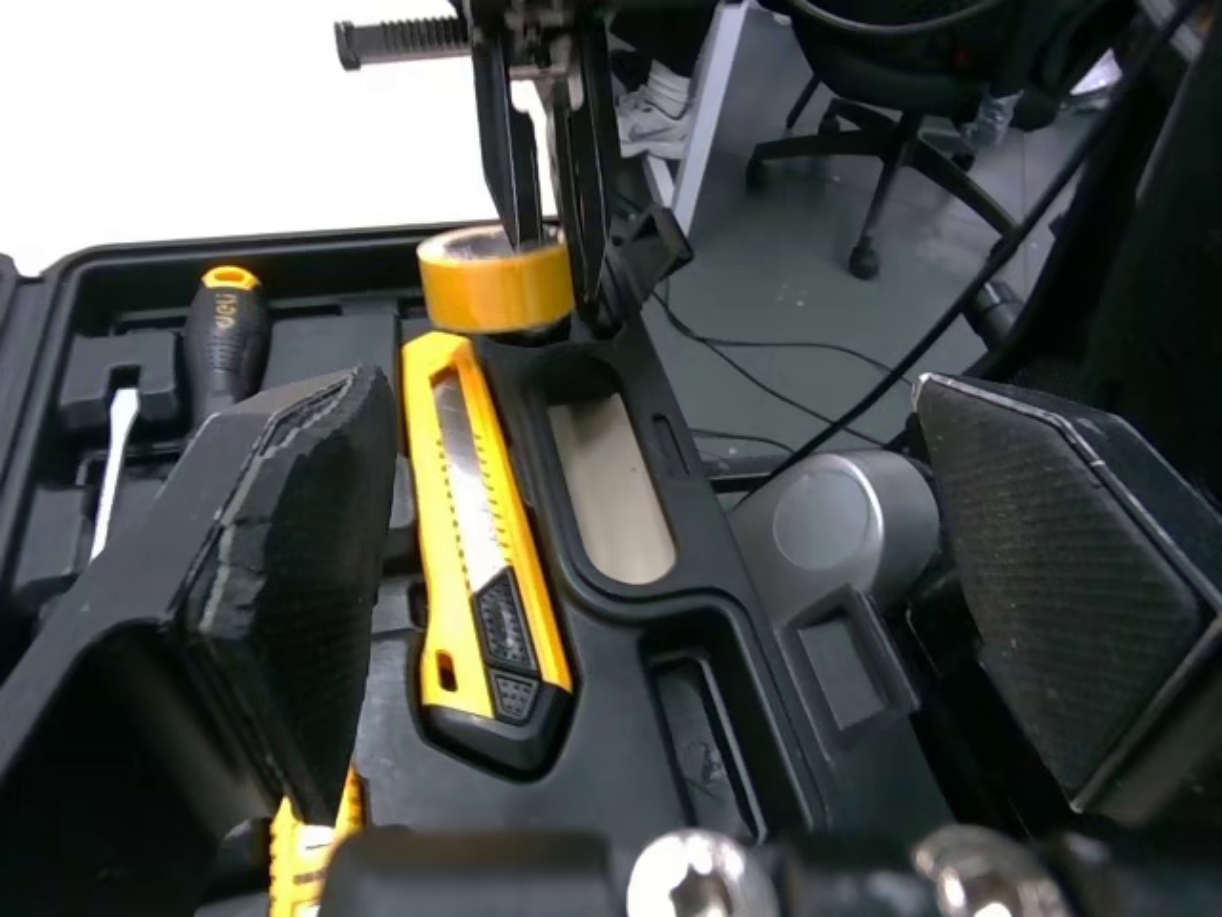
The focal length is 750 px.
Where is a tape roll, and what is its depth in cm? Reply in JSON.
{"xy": [485, 287], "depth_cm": 20.9}
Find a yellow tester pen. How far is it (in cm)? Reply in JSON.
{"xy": [493, 667], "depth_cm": 18.4}
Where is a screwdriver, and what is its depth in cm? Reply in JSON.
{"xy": [226, 333], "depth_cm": 23.0}
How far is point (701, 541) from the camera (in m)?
0.21
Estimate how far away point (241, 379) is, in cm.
22.5
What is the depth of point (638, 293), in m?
0.26
